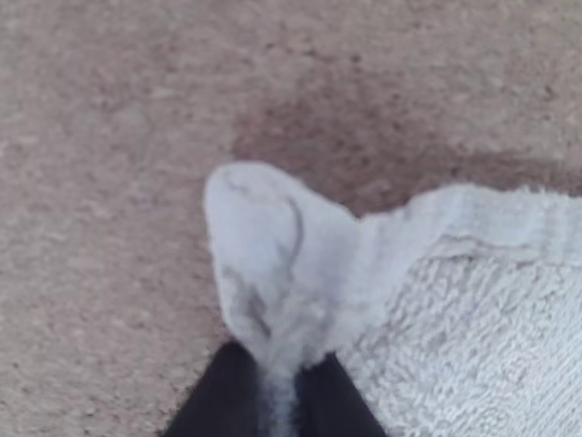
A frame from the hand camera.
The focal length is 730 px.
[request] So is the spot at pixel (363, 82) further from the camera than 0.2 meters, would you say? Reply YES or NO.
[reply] NO.
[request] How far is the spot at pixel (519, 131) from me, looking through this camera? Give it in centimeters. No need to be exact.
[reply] 9 centimeters.
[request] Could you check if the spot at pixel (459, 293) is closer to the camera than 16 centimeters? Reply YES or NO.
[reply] YES.
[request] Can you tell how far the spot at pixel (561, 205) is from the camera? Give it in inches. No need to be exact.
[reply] 4 inches.
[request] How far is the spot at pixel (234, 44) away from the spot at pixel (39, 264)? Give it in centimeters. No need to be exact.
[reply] 4 centimeters.
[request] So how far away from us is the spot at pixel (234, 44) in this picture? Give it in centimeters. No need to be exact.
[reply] 8 centimeters.
